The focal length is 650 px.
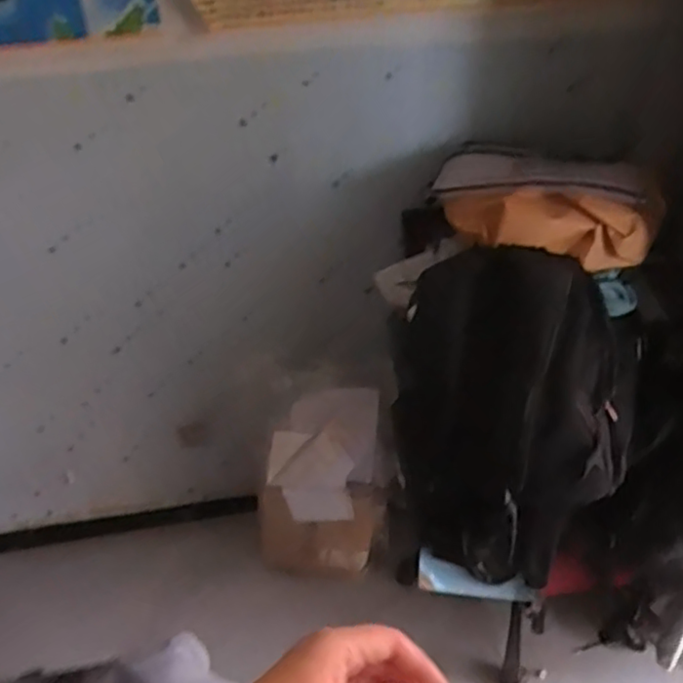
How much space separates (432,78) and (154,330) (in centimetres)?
84.2

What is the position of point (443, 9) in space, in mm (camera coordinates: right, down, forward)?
(187, -609, 1189)

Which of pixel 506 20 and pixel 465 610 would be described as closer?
pixel 506 20

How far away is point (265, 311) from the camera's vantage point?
5.001ft

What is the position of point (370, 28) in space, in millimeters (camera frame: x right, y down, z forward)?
(53, -571, 1185)

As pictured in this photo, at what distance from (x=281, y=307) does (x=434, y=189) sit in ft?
1.72

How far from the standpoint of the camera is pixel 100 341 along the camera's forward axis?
1.56 metres

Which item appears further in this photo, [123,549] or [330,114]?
[123,549]

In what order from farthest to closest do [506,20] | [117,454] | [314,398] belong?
[117,454] > [314,398] > [506,20]

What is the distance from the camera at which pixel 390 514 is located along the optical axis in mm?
1636

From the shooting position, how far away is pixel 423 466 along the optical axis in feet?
4.06

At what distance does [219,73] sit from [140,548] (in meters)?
1.35

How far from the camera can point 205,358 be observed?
159.9 cm

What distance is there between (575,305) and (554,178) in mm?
227

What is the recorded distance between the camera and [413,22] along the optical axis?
119.2cm

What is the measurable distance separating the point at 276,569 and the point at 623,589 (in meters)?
0.87

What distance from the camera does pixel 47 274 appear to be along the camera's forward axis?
144.0cm

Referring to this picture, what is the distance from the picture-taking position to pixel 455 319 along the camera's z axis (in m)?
1.09

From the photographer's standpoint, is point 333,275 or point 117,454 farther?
point 117,454

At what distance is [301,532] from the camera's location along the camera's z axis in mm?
1646

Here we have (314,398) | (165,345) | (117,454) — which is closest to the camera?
(314,398)

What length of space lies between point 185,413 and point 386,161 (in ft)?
2.76

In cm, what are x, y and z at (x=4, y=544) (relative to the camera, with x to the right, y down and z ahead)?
(-99.1, 59.8, 190.7)
